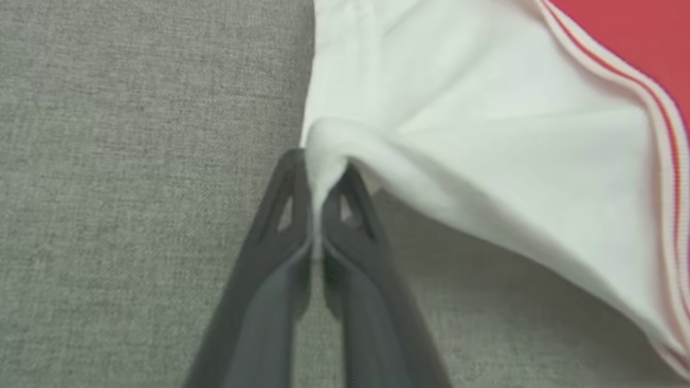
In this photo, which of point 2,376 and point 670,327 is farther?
point 670,327

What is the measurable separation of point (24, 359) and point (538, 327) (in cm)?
13.1

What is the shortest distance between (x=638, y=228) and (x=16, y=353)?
16.2 centimetres

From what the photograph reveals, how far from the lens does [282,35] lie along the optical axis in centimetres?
16.4

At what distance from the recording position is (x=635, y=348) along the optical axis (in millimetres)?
157

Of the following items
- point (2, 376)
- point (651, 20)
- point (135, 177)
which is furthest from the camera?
point (651, 20)

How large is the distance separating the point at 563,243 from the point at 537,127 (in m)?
0.032

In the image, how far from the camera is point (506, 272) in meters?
0.154

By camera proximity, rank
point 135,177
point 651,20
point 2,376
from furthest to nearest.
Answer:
point 651,20, point 135,177, point 2,376

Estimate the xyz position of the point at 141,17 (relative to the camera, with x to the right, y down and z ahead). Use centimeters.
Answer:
(-6.5, -5.6, 15.4)

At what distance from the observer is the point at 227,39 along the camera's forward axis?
0.520 feet

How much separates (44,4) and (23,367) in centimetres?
10.6

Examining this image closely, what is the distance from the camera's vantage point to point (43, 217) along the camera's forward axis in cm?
12.6

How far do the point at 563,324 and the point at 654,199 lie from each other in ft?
0.142

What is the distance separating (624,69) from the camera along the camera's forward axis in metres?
0.161

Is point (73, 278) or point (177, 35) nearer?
point (73, 278)

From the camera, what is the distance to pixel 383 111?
0.143 meters

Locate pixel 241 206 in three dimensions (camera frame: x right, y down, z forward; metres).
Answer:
(-0.028, 0.003, 0.140)

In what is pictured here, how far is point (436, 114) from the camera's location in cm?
14.4

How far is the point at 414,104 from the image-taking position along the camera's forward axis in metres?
0.146

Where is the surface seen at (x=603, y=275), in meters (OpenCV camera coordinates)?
(0.067, 0.021, 0.143)

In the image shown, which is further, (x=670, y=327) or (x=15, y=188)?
(x=670, y=327)
